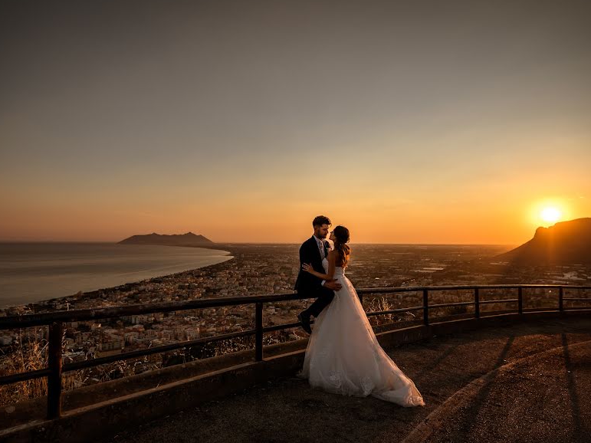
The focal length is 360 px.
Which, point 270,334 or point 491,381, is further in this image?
point 270,334

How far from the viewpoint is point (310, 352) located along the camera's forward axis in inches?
208

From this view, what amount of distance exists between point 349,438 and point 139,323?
56.1 ft

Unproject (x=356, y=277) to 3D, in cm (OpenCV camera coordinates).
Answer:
(697, 651, 4134)

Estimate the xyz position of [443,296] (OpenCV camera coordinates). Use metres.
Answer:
(11.39, 5.88, 28.11)

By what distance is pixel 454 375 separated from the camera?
19.6 ft

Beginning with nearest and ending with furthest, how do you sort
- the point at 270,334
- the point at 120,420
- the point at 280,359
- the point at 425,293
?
the point at 120,420 → the point at 280,359 → the point at 425,293 → the point at 270,334

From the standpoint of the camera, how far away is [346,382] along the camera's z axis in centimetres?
483

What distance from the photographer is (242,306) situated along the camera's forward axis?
80.4ft

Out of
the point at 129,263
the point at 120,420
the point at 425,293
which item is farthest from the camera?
the point at 129,263

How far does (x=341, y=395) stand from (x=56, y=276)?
55.2 m

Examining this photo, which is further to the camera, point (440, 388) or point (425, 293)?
point (425, 293)

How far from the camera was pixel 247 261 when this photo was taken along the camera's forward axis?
76.9 meters

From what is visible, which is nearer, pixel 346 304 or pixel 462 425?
pixel 462 425

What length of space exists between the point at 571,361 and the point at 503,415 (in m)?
3.93

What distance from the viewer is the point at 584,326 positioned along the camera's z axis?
1175cm

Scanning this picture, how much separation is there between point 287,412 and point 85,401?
2.33m

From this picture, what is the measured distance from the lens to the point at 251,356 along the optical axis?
229 inches

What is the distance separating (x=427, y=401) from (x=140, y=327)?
15265 mm

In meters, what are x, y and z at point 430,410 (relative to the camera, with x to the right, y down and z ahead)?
(1.64, 2.32, 4.45)

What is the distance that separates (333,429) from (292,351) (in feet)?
8.53

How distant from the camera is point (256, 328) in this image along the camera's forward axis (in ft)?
16.5

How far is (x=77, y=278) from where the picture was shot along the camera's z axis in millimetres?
45540
